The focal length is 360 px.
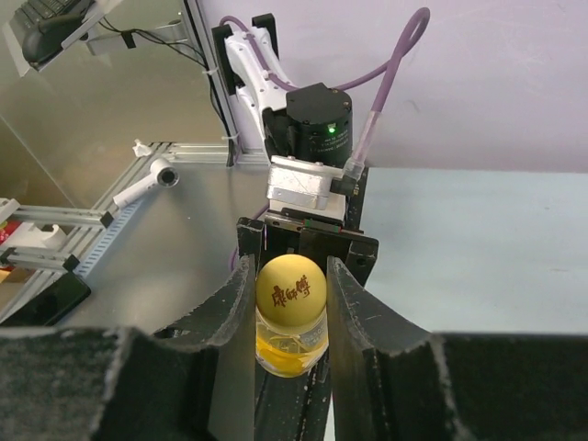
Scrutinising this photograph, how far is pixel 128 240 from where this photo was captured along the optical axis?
2.463 ft

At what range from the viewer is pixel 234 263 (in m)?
0.659

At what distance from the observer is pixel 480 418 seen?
1.19 inches

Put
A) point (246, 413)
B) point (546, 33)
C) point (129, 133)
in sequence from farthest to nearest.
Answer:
1. point (129, 133)
2. point (546, 33)
3. point (246, 413)

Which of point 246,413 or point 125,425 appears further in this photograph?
point 246,413

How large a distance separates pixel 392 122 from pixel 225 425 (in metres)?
0.769

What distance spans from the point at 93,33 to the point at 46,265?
18.76 inches

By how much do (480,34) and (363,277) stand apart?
55.5 centimetres

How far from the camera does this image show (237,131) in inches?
34.46

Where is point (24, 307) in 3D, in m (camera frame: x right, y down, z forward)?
(-0.493, 0.152, 0.640)

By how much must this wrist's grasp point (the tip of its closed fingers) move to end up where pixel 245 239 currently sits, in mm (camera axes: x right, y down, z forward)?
(-40, -4, 136)

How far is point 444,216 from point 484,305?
0.624 ft

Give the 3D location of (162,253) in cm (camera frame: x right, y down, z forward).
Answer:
(-26.8, 6.0, 70.7)

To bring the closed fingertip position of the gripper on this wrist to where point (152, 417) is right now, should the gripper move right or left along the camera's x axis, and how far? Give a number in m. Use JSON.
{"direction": "left", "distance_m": 0.017}

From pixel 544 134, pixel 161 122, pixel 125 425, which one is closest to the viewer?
pixel 125 425

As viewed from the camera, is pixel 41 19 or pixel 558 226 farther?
pixel 558 226

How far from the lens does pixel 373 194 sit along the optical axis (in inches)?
28.87

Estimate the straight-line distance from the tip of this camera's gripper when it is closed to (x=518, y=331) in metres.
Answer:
0.480

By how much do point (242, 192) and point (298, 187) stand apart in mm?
581

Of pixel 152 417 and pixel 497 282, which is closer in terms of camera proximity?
pixel 152 417

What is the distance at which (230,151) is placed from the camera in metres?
0.879

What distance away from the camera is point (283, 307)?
136 mm

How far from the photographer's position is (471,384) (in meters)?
0.032

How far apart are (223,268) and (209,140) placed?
1.441 feet

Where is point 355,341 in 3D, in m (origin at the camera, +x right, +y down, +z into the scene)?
(0.011, 0.023, 0.069)

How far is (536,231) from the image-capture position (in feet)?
1.981

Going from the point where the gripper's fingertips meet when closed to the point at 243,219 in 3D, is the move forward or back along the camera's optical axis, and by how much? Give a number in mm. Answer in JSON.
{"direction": "forward", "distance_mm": 136}
